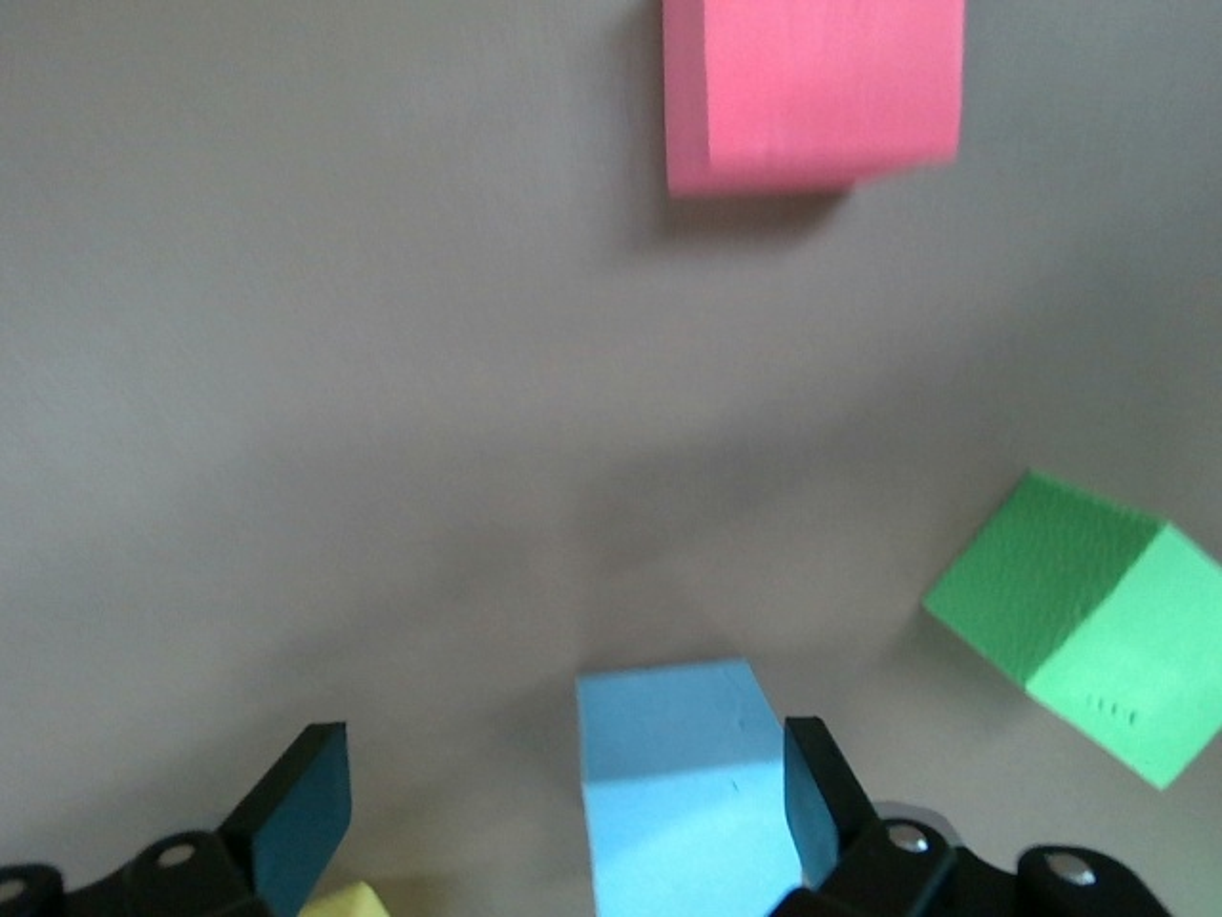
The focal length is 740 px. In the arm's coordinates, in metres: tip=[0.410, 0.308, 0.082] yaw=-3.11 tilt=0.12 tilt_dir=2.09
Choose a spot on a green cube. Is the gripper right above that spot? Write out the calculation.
Green cube: pixel (1087, 621)
Spot straight below the gripper: (566, 581)
Offset right in the picture ≈ 0.145 m
Offset up in the picture ≈ 0.004 m
Picture right, in the arm's axes = (cos(yaw), sin(yaw)) = (cos(-3.11), sin(-3.11)) = (-1.000, -0.032)
Picture up, in the arm's axes = (-sin(yaw), cos(yaw)) = (0.032, -1.000)
Move = offset right × picture right + offset up × picture up = 0.145 × (-1.000, -0.032) + 0.004 × (0.032, -1.000) = (-0.145, -0.009) m
Target = tip + move = (0.410, 0.308) + (-0.145, -0.009) = (0.265, 0.299) m
Length of the move = √((-0.145)² + (-0.009)²) = 0.145 m
Lined up (within 0.02 m)? 0.145 ≥ 0.02, so no
